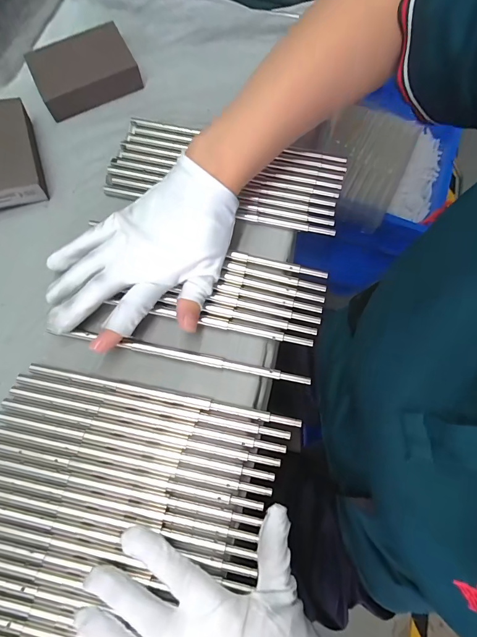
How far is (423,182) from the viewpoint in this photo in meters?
0.741

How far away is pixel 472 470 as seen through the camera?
164 mm

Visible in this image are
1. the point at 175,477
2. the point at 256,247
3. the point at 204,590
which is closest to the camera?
the point at 204,590

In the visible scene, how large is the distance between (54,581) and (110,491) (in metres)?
0.062

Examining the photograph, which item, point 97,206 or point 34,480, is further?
point 97,206

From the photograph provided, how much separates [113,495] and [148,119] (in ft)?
1.099

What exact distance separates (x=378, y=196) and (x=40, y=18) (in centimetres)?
62.6

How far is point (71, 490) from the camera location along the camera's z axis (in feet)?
0.805

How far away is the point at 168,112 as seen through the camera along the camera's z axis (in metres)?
0.344

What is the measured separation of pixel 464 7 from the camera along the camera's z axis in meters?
0.193

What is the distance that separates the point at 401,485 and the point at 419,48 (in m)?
0.273

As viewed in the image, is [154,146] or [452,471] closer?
[452,471]

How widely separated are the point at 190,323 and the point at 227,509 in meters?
0.134

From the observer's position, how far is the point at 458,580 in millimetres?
164

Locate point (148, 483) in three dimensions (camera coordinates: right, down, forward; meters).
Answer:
(-0.064, 0.117, 0.246)

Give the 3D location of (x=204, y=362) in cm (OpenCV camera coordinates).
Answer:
(-2.7, 3.4, 27.1)

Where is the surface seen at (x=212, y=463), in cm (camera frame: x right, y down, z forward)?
(-1.9, 10.5, 25.0)

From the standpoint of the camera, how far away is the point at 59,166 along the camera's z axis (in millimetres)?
330

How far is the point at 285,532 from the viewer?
22.6cm

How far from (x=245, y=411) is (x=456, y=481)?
136 mm

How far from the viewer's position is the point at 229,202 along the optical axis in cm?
26.7

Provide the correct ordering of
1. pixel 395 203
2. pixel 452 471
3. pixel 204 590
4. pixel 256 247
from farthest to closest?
pixel 395 203
pixel 256 247
pixel 204 590
pixel 452 471
